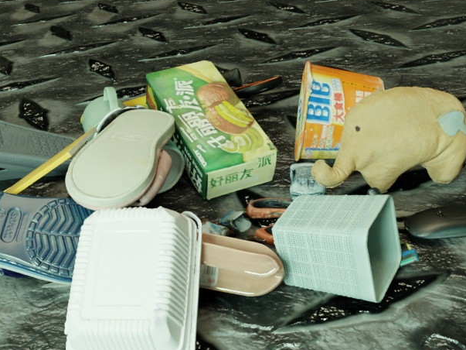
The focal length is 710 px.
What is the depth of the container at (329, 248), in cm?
77.7
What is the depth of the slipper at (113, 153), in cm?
91.6
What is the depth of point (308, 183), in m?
0.975
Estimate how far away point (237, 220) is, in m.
0.899
